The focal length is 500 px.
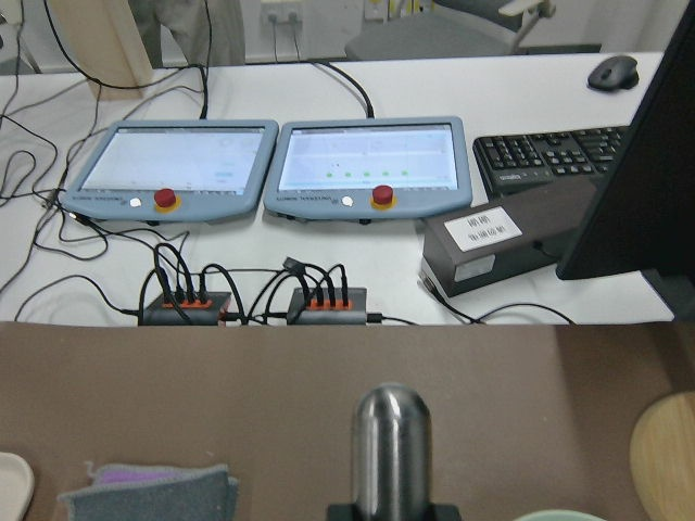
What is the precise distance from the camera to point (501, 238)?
1.972ft

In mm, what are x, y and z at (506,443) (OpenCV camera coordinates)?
(129, 151, 409)

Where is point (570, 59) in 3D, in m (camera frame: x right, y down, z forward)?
(0.447, -0.403, 1.012)

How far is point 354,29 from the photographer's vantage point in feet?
7.389

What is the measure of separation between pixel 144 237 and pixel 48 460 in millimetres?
367

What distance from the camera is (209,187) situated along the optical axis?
0.746 meters

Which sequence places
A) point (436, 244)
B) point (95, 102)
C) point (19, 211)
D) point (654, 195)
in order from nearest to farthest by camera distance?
1. point (654, 195)
2. point (436, 244)
3. point (19, 211)
4. point (95, 102)

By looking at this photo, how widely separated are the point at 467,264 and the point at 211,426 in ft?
1.079

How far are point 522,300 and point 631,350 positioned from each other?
0.170 m

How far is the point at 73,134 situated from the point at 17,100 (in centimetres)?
20.1

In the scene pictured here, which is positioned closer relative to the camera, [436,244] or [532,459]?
[532,459]

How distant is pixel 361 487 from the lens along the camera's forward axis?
136 mm

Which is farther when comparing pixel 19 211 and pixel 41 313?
pixel 19 211

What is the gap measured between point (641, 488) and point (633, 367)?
0.108 metres

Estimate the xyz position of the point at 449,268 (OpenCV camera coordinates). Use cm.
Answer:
(11.9, 1.2, 59.5)

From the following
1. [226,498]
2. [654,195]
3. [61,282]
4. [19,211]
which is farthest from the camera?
[19,211]

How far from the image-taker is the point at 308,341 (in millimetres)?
481

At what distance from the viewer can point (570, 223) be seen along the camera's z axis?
0.615 metres

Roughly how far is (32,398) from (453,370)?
15.19 inches

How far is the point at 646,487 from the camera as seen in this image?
37.5 cm

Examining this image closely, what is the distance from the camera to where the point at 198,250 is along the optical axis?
701 millimetres

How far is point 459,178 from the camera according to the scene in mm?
726

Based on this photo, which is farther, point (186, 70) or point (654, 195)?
point (186, 70)
